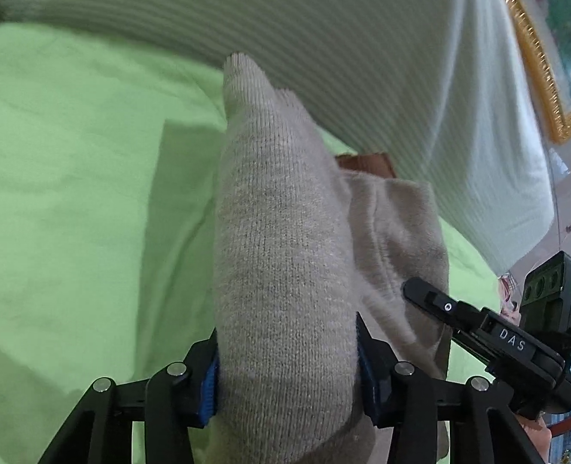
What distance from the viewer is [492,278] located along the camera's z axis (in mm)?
586

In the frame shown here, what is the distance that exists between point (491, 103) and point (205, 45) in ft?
1.18

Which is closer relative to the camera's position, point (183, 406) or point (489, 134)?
point (183, 406)

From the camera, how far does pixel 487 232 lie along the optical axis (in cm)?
47.5

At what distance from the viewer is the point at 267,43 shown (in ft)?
0.68

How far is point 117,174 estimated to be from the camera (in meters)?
0.16

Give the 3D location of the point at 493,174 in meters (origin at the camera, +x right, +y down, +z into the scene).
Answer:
(0.357, -0.106, 0.350)

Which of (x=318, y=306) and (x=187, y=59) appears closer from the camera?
(x=318, y=306)

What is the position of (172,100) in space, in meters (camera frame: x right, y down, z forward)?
(-0.102, -0.120, 0.204)

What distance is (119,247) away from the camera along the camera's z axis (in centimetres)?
15.2

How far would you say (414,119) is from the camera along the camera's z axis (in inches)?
10.92

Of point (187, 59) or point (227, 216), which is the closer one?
point (227, 216)

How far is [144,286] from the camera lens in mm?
155

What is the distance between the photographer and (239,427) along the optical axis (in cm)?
6.8

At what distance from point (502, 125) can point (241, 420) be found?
0.46m

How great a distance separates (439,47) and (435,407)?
31.1cm

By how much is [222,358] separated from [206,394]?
0.01 meters

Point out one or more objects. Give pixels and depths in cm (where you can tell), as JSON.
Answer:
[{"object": "striped white pillow", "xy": [296, 25], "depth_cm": 19.2}, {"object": "green sheet", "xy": [59, 176]}, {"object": "thick grey knitted sock", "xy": [278, 240], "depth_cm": 9.8}]
